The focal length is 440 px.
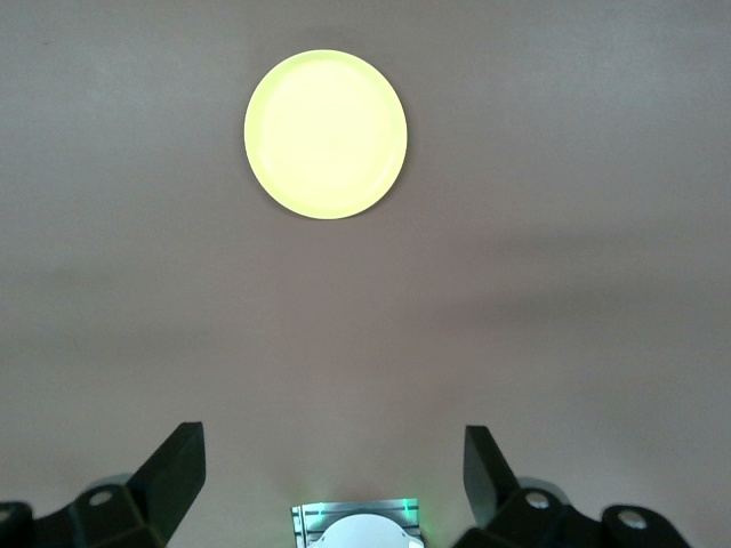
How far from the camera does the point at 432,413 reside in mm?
630

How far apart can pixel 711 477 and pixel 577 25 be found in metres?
0.680

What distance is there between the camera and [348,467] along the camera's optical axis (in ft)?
2.146

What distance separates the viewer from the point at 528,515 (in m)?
0.099

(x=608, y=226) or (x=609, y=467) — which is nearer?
(x=608, y=226)

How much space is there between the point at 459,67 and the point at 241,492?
2.156 feet

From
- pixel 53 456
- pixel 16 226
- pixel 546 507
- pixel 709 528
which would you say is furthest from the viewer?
pixel 709 528

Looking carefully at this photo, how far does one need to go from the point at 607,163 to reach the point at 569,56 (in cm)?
13.4

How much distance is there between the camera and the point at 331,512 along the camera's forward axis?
68.7cm

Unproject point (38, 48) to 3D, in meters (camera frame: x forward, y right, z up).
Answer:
(0.485, -0.365, 0.251)

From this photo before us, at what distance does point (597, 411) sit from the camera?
2.078 feet

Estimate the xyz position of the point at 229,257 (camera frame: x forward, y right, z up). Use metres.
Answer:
(0.558, -0.176, 0.023)

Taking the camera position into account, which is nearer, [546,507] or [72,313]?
[546,507]

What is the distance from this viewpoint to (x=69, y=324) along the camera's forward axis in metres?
0.579

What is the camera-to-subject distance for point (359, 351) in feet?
1.963

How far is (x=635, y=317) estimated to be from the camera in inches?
23.30

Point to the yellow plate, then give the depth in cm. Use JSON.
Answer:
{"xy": [326, 134], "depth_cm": 51.4}

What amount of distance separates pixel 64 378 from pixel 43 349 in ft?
0.155
